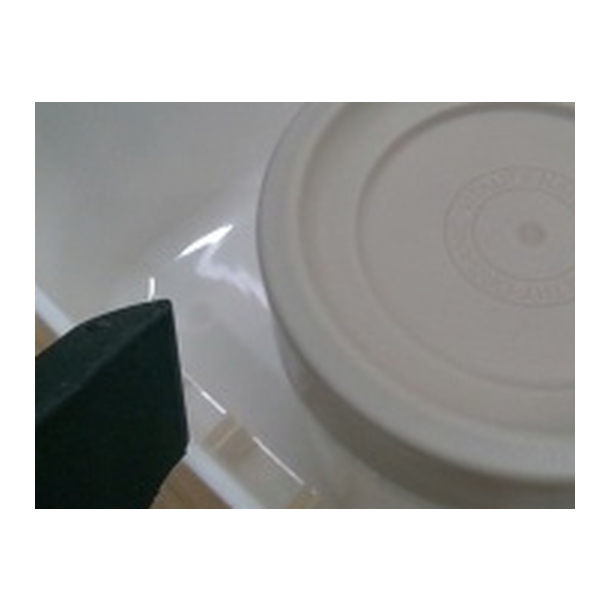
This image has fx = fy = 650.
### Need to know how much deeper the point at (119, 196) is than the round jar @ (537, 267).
0.085 meters

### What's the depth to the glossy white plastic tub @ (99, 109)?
0.157 meters

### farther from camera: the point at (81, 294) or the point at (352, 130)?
the point at (81, 294)

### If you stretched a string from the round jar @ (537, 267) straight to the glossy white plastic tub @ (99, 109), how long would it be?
0.111 meters

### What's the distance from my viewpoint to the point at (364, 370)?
0.081 meters

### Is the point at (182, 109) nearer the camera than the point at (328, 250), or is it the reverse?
the point at (328, 250)

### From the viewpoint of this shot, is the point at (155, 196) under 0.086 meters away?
no

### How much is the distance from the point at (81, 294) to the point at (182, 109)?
0.054 meters

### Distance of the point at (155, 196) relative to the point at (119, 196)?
0.011 meters

